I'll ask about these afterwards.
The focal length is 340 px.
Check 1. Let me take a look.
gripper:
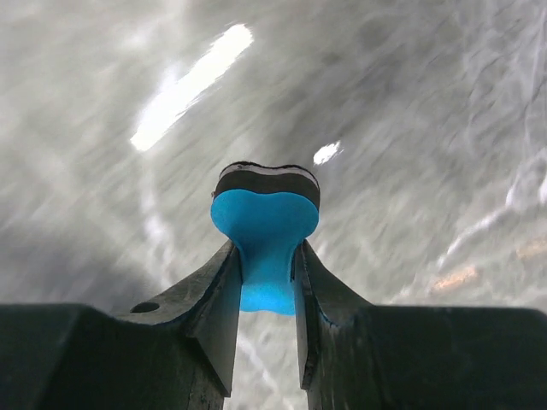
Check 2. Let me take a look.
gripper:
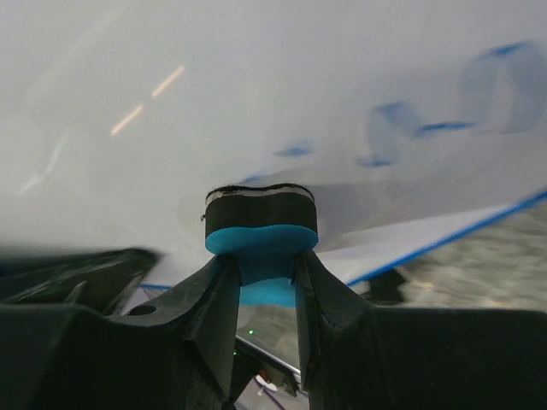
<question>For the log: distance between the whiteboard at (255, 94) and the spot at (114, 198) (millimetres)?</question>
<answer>76 mm.</answer>
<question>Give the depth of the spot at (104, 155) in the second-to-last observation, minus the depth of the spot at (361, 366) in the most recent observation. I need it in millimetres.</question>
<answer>144 mm.</answer>
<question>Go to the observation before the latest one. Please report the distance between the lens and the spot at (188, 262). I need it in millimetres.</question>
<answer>227 mm.</answer>
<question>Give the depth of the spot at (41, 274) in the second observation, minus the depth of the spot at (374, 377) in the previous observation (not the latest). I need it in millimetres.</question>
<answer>118 mm.</answer>
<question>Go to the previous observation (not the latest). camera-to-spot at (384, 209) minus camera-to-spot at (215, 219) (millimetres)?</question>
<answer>66 mm.</answer>
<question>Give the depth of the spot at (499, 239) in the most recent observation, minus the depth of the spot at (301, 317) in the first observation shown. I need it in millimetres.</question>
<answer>79 mm.</answer>
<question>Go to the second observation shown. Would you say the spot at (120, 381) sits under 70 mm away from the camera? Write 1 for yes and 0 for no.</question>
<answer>1</answer>
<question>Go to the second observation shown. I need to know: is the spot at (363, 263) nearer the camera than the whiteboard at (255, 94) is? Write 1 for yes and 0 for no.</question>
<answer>0</answer>
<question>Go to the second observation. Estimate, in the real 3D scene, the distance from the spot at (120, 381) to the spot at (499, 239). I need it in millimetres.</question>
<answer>190 mm.</answer>
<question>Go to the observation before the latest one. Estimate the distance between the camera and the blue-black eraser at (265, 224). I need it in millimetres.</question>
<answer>121 mm.</answer>
